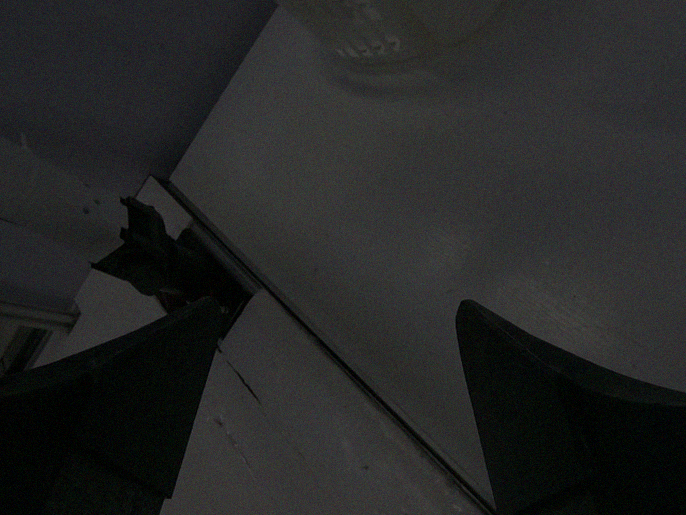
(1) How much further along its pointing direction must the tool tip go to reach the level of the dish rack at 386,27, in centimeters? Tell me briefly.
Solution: Approximately 37.2 centimeters.
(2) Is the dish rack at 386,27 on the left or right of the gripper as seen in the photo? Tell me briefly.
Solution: Right, no doubt.
